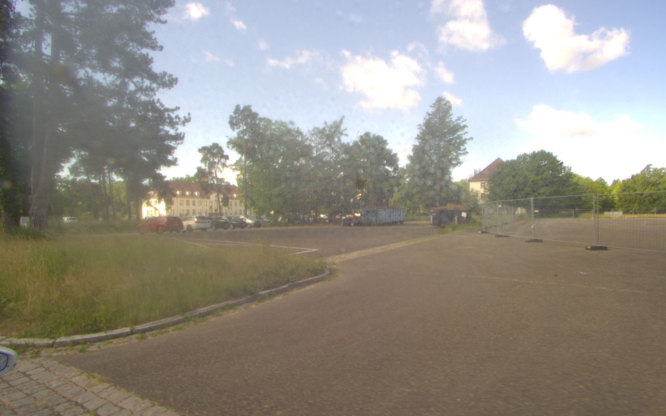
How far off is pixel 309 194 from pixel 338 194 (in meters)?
2.82

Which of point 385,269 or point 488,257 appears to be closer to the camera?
point 385,269

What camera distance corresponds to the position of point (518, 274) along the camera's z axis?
8.42 m

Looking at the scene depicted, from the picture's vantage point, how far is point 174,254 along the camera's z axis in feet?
26.2

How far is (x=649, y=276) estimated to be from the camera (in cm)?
819

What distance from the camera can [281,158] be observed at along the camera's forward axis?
125 ft

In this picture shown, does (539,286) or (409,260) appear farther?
(409,260)

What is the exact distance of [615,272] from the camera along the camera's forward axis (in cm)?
858

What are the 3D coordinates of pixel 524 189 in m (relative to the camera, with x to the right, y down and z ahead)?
(38.15, -3.66, 71.04)

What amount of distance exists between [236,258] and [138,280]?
3612 mm

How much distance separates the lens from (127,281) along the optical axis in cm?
582

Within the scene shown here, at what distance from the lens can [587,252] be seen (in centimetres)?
1258

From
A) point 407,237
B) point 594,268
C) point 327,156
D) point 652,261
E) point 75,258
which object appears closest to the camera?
point 75,258

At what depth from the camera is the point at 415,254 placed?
1294cm

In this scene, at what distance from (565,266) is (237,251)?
29.4 ft

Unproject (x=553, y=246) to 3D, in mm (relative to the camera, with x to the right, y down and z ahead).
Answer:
(9284, 1543, 14929)

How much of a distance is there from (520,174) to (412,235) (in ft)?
191

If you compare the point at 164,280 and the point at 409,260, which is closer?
the point at 164,280

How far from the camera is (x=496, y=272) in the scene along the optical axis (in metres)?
8.86

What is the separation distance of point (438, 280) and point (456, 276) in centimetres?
68

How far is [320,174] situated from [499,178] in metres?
51.1

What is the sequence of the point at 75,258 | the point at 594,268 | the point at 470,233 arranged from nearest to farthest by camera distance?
1. the point at 75,258
2. the point at 594,268
3. the point at 470,233

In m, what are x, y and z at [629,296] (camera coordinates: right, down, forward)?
(5.25, 1.50, 6.27)
